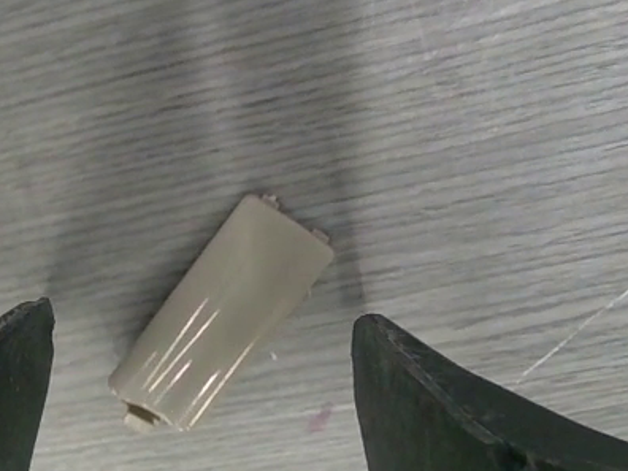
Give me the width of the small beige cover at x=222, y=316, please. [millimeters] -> It measures about 23 mm.
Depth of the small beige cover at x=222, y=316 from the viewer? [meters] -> Depth: 0.155 m.
